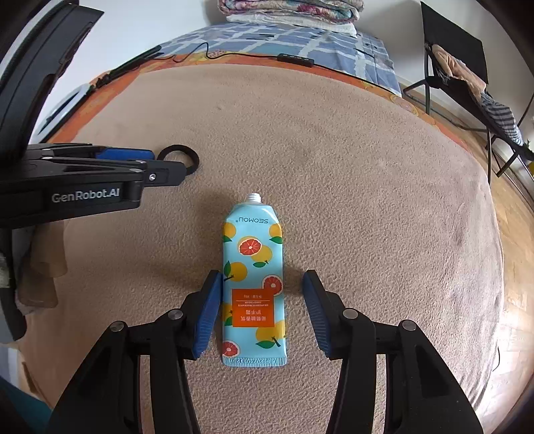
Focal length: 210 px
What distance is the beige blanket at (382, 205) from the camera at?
144 millimeters

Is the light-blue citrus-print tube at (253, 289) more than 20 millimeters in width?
yes

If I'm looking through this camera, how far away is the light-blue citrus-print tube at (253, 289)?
107 millimeters

